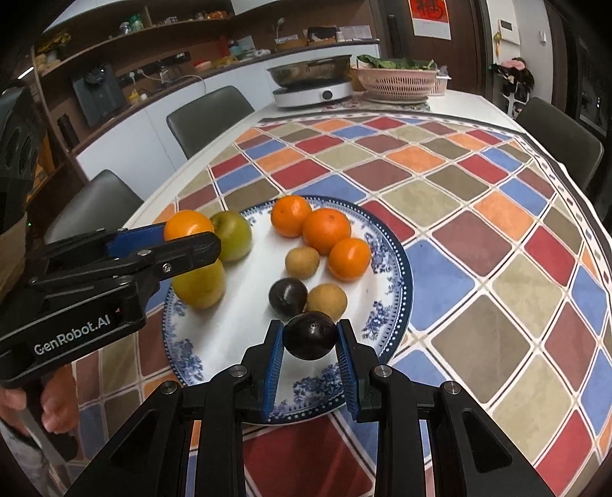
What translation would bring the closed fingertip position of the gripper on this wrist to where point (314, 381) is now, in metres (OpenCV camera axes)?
(0.002, 0.037, 0.005)

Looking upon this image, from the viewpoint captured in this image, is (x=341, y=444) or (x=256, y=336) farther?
(x=256, y=336)

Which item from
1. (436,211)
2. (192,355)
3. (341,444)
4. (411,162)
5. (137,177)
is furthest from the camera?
(137,177)

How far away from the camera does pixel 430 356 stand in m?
0.14

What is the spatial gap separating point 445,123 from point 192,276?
0.54 meters

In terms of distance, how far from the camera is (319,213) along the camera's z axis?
19.4 centimetres

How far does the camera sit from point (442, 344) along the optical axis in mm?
138

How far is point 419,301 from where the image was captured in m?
0.16

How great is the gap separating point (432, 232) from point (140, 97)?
1585 mm

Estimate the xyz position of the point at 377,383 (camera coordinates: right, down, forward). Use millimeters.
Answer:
(24, 42, 72)

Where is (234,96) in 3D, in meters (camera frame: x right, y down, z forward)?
(-0.303, -0.676, 0.743)

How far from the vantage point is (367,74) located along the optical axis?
0.43 meters

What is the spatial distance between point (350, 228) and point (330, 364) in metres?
0.11

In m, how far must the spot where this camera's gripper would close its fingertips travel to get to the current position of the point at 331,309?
0.03

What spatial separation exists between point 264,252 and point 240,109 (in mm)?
845

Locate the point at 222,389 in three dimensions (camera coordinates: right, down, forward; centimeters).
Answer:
(-2.9, 4.2, 6.6)

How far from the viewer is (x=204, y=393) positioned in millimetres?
69

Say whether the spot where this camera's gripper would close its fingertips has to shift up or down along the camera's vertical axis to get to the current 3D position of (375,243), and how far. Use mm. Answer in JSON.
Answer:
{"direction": "up", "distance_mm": 53}

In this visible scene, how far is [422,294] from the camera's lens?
0.544ft

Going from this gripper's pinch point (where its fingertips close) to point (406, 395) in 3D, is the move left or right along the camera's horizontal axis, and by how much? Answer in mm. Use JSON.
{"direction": "right", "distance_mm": 30}

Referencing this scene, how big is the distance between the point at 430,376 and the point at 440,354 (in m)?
0.02

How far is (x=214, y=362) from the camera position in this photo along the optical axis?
0.515 ft

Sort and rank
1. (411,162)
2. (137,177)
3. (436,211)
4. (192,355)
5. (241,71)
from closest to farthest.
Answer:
(192,355)
(436,211)
(411,162)
(137,177)
(241,71)

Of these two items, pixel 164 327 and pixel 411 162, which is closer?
pixel 164 327

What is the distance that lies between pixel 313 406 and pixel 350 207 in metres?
0.18

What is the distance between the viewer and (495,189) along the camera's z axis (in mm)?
225

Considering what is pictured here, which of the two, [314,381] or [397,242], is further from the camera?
[397,242]
